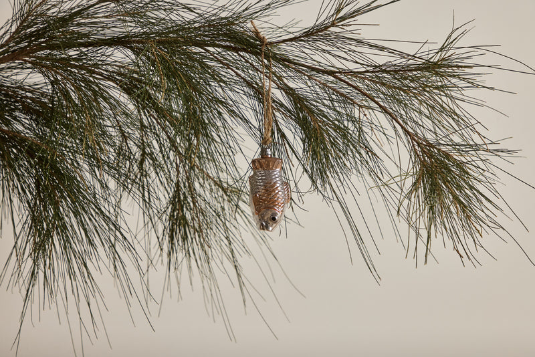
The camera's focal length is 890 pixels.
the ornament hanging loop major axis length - 5 inches
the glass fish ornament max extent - 3 inches
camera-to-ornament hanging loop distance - 34 inches
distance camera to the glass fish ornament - 32 inches
